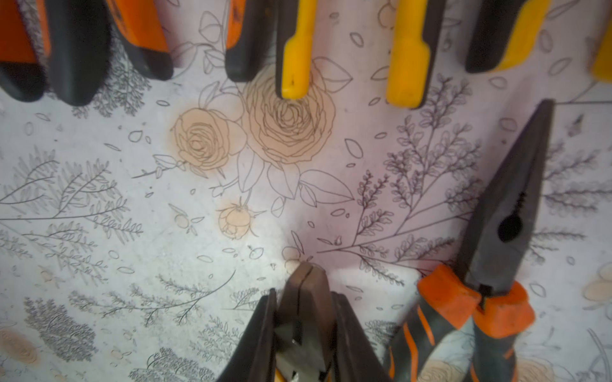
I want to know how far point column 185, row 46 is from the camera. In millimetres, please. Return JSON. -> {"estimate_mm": 85}
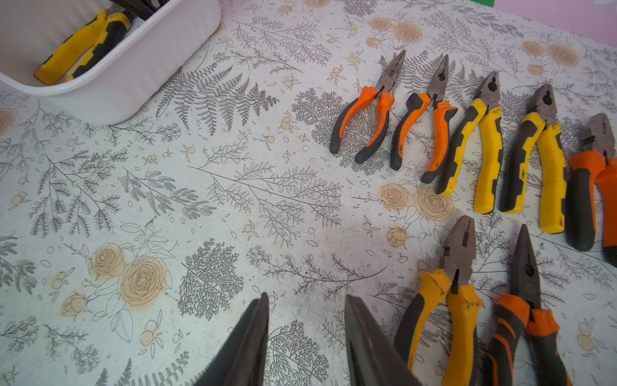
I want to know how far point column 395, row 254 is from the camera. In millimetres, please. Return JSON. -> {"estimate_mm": 207}
